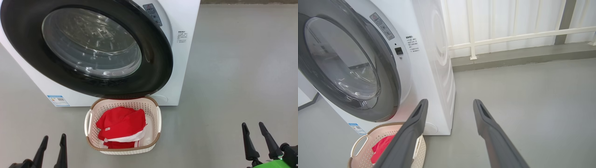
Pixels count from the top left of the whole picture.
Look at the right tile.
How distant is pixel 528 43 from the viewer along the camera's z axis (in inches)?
46.13

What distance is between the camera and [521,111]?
614 millimetres

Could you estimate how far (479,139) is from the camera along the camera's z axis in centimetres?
52.6

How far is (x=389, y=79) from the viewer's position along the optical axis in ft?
1.035

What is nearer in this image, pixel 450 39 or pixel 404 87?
pixel 404 87

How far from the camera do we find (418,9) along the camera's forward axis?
31.4 centimetres

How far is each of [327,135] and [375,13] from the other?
0.981m

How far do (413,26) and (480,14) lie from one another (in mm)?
986

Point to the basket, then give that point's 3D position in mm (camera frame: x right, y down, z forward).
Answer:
(368, 149), at (-351, 301, 503)

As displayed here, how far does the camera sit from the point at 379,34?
35.3cm

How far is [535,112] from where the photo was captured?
58.4 centimetres

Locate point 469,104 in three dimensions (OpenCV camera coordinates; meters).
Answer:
(0.153, 0.142, 0.746)

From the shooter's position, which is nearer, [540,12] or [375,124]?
[375,124]

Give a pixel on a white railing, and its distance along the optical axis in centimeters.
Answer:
(507, 38), 111.8 centimeters

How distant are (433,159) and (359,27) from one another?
1.765 ft

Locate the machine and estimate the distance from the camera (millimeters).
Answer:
(428,70), 379 millimeters

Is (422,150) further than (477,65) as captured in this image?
No

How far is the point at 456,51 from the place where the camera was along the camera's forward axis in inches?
49.28

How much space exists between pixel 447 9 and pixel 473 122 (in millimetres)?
997

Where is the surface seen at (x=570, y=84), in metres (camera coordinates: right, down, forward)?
(0.793, 0.008, 0.688)
